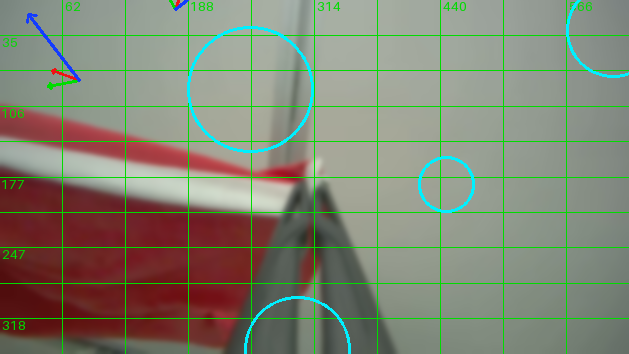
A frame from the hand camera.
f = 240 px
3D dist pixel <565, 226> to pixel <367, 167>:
38.8 cm
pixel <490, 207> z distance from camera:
43.9 cm
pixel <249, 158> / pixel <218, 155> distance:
6.6 cm
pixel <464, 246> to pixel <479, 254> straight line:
3.4 cm
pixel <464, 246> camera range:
45.6 cm
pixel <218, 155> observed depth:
48.0 cm
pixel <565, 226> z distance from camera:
42.8 cm
